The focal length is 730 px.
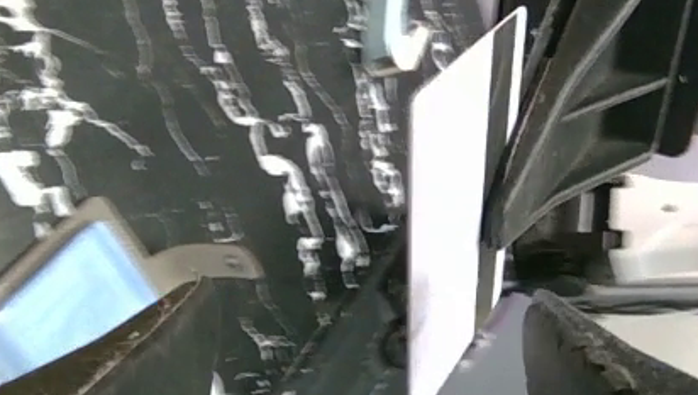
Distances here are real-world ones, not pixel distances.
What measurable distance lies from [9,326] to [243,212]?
15.2 centimetres

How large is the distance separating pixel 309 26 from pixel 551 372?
1.286 ft

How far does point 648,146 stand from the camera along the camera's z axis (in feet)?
0.704

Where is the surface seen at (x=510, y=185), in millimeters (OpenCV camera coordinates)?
(38, -3, 170)

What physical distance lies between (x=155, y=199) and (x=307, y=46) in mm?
167

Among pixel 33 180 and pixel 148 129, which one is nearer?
pixel 33 180

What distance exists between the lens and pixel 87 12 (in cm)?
33.4

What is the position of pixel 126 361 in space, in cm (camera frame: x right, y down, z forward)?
(-3.0, 2.2, 9.9)

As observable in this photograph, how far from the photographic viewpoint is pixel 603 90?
19.5 cm

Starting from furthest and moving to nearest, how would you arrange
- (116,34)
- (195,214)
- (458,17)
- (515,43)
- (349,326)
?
(458,17), (349,326), (195,214), (116,34), (515,43)

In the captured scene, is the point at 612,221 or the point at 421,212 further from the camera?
the point at 612,221

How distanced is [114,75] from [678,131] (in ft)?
0.811

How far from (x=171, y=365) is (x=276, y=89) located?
341mm

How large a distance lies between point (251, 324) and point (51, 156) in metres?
0.147

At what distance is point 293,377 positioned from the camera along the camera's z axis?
43.5 centimetres

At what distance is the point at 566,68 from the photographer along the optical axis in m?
0.175

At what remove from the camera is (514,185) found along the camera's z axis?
170 millimetres

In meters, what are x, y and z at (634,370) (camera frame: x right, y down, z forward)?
(0.037, 0.022, 0.092)

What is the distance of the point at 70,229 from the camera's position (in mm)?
316

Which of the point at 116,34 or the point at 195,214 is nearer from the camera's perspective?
the point at 116,34

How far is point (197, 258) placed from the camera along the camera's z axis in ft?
1.216

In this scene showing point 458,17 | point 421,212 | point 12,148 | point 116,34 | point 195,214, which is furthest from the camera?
point 458,17

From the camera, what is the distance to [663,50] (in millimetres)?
201
